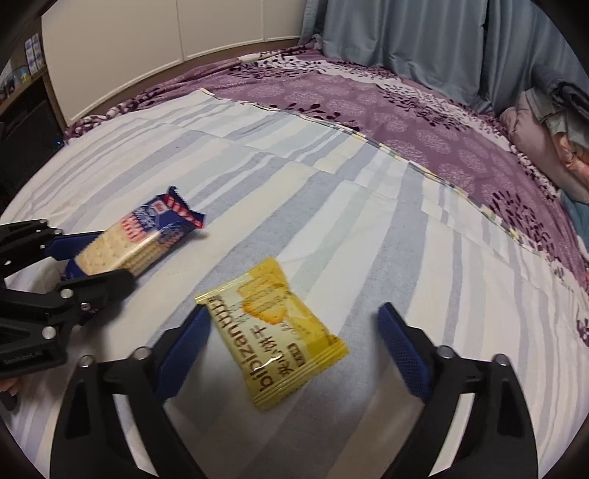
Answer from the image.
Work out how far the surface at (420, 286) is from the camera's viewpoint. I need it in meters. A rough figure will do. Estimated at 0.14 meters.
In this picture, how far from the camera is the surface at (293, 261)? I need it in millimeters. It's 146 millimeters away.
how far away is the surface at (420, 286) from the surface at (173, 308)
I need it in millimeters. They're about 162 millimeters apart.
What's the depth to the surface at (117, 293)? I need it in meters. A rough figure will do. I'd estimate 0.11 meters.
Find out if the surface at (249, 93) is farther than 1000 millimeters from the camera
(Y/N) N
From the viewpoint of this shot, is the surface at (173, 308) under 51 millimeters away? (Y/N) N
